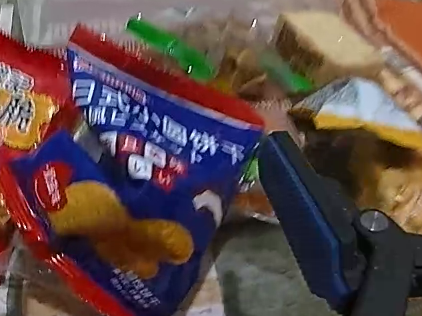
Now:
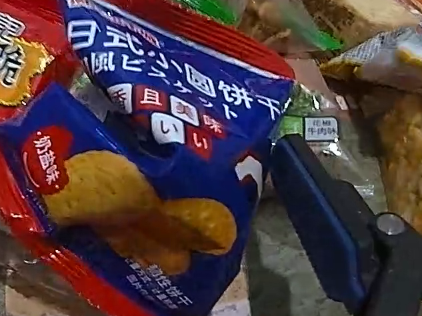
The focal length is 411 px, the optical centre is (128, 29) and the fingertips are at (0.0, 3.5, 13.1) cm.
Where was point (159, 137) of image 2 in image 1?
[133, 174]
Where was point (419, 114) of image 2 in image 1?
[376, 146]
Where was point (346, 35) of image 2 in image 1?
[316, 76]
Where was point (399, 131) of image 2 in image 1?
[360, 159]
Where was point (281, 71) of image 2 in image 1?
[250, 119]
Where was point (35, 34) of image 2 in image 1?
[43, 88]
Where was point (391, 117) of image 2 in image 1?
[354, 147]
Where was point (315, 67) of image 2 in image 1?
[282, 110]
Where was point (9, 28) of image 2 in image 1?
[21, 82]
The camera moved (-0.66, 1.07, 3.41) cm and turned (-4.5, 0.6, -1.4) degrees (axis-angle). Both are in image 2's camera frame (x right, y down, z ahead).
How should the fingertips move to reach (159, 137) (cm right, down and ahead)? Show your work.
Match in image 1: (133, 174)
Lens distortion: small
Corrected for the turn = (133, 174) rotated by (4.5, -0.6, 1.4) degrees = (126, 139)
Shift in x = 126 − 159 = -33 px
Pixels from centre = 126 − 128 = -2 px
Depth = (focal length × move right − pixels from centre × move ahead) ÷ shift = (411 × (-0.66) − (-2) × 3.41) ÷ (-33) = (-271.26 − (-6.82)) ÷ (-33) = -264.44 ÷ (-33) = 8.0 cm
Right of the camera = (x − centre x) × depth ÷ focal length = (159 − 128) × 8.0 ÷ 411 = 0.6 cm
Down from the camera = (y − centre y) × depth ÷ focal length = (137 − 29) × 8.0 ÷ 411 = 2.1 cm
From the fingertips = (right, down, depth) − fingertips = (0.6, 2.1, 8.0) − (0.0, 3.5, 13.1) = (0.6, -1.4, -5.1) cm
Between the fingers? no
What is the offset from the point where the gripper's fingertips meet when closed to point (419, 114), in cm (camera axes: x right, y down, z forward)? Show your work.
Match in image 1: (376, 146)
Lens distortion: too large to triangulate
Estimated depth ≈ 14.9 cm
Right of the camera ≈ 13.2 cm
Down from the camera ≈ 3.9 cm
From the fingertips = (right, down, depth) − fingertips = (13.2, 3.9, 14.9) − (0.0, 3.5, 13.1) = (13.2, 0.4, 1.8) cm
Between the fingers? no
